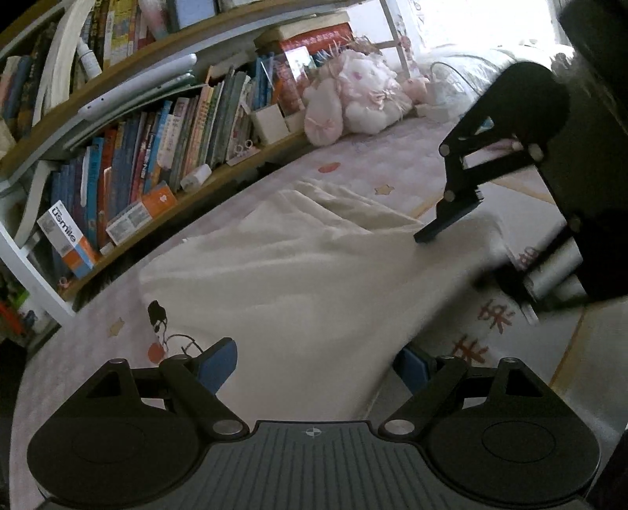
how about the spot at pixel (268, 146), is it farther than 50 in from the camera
No.
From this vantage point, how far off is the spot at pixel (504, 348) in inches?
6.1 in.
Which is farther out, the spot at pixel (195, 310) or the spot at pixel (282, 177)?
The spot at pixel (282, 177).
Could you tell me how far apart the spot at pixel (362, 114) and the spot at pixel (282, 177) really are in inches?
7.5 in.
